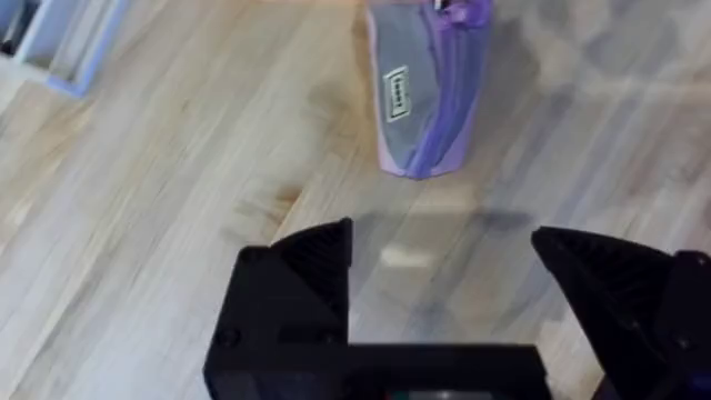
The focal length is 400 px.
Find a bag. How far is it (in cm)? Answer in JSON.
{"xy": [428, 35], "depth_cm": 27.8}
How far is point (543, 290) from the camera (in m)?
0.330
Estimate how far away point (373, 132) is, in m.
0.365
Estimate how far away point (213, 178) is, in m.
0.380
